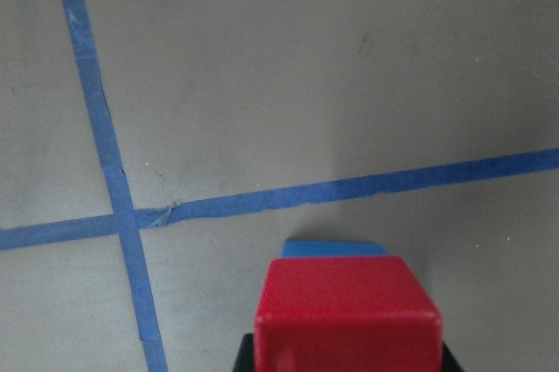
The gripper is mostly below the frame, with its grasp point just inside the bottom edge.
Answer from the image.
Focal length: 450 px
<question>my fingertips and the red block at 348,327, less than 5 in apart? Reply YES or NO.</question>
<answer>YES</answer>
